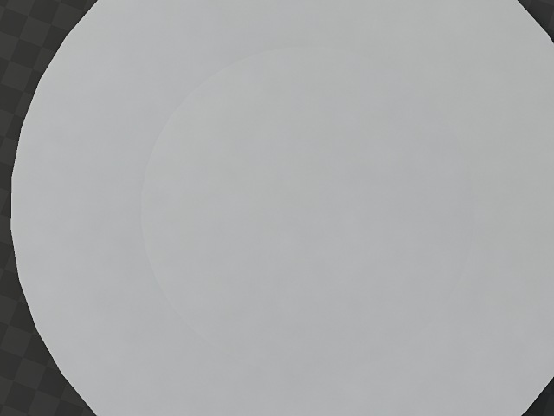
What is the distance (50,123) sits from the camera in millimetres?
693

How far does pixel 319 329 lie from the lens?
0.693m

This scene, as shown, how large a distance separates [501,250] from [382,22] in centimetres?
9.6

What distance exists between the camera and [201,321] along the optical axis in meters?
0.693

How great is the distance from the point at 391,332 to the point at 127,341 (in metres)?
0.096

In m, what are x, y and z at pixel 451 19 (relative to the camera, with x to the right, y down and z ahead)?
(0.065, -0.070, 0.704)

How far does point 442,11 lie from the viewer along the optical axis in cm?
70.4

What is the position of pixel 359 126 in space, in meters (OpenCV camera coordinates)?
(0.031, -0.030, 0.706)

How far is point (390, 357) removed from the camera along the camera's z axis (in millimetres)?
691

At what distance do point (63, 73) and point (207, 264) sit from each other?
8.7 centimetres

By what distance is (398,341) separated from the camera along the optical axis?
0.693 m

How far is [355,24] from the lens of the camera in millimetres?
709

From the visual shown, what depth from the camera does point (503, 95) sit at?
701mm

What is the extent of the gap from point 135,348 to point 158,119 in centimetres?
8.6

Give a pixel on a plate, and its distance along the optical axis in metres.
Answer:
(293, 208), 0.701 metres
